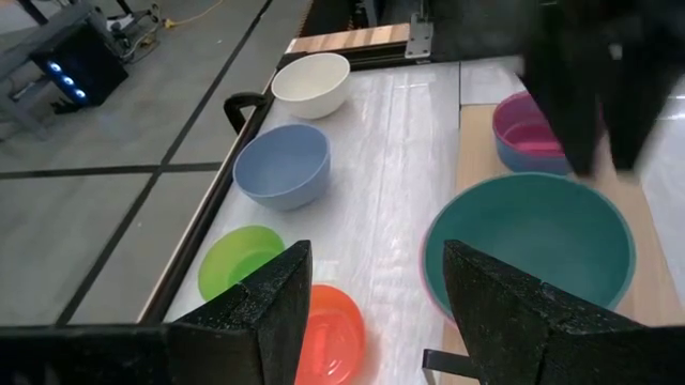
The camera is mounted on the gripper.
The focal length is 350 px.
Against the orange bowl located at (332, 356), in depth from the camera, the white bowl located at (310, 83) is farther.
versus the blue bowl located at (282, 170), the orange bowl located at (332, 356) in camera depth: closer
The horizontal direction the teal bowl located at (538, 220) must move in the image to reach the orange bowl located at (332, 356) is left.
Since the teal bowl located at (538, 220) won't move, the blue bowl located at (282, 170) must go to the right in the image to meet it.
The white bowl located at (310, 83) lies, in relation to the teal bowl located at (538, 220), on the left side of it in the image.
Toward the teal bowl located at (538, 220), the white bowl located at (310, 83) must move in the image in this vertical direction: down.
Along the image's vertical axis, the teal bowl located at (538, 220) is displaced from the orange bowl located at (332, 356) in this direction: up.
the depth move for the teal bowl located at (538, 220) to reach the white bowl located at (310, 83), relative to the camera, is farther
